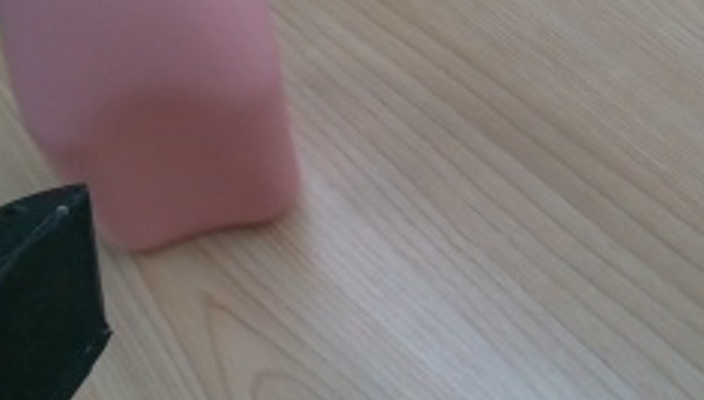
How far back from the lens is the pink bottle @ (141,67)?

It's roughly 6 inches from the lens.

Which has more distance from the camera: point (472,314) or point (34,91)?

Point (472,314), it's more distant.

Tell me the distance from the viewpoint to point (559,225).

Close to 8 inches.

Along the viewing direction, how far away is point (618,186)?

The camera is 9 inches from point (618,186).

